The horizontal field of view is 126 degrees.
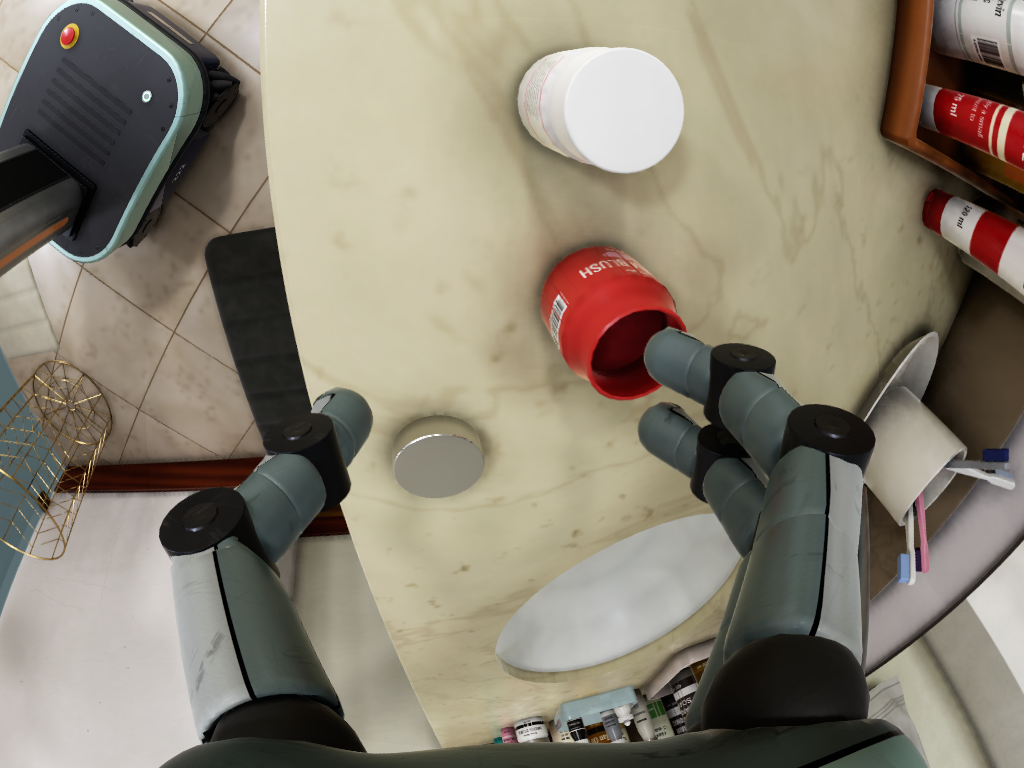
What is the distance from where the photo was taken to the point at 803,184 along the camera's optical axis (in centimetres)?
22.2

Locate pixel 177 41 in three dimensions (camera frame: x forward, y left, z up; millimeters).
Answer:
(522, 601, 615)

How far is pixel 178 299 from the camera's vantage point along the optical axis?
96.1cm

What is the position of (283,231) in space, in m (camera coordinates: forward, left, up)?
(0.185, 0.103, 0.068)

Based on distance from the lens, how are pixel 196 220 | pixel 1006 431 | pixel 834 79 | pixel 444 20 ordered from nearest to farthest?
1. pixel 444 20
2. pixel 834 79
3. pixel 1006 431
4. pixel 196 220

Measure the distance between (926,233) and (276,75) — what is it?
45.3cm

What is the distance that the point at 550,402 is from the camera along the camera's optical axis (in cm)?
27.8

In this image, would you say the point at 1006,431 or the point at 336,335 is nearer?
the point at 336,335

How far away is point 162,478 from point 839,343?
1.660 meters

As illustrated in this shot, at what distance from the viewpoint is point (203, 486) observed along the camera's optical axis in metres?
1.179

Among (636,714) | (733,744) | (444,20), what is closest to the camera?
(733,744)

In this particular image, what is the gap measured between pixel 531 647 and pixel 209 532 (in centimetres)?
70.4

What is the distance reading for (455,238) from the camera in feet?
0.678

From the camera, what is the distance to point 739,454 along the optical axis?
0.103 meters

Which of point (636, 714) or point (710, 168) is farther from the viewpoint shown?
point (636, 714)

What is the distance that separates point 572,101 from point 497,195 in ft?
0.256

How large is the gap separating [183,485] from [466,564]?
1275 mm

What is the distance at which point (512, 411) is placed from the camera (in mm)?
276

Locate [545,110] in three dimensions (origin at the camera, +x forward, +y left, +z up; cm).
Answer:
(14.3, -1.2, 9.5)

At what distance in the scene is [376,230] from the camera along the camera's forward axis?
196mm

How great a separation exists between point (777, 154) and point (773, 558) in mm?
246

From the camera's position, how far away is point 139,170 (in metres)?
0.574
